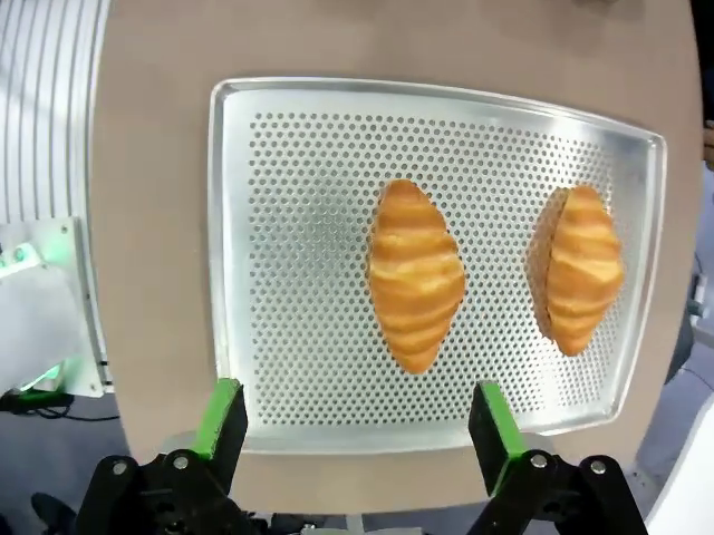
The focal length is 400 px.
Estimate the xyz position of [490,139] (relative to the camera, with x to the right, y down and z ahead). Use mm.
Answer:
(104, -106, 295)

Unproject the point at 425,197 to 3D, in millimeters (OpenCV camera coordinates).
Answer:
(47, -54, 278)

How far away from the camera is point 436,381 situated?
338 mm

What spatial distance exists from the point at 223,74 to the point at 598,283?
32.9 cm

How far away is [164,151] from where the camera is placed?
277 mm

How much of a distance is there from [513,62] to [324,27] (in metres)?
0.15

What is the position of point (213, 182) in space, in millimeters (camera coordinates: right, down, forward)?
(-105, -68, 276)

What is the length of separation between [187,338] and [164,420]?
3.66 inches

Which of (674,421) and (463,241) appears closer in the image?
(463,241)

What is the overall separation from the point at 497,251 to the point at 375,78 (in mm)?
166

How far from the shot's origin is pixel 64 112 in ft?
1.23

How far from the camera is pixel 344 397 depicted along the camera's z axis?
33.4cm

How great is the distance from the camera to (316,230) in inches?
11.79

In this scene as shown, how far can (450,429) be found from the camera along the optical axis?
13.85 inches

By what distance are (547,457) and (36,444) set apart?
2.09 metres

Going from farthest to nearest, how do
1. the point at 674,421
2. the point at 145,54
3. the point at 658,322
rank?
1. the point at 674,421
2. the point at 658,322
3. the point at 145,54

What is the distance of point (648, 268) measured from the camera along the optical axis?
32.9 centimetres

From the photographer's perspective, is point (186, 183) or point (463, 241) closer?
point (186, 183)

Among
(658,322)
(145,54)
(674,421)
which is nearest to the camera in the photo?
(145,54)

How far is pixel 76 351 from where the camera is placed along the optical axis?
423 mm

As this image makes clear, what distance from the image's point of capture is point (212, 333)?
0.31 meters

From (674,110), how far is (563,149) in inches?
6.43

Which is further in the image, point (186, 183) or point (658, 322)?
point (658, 322)
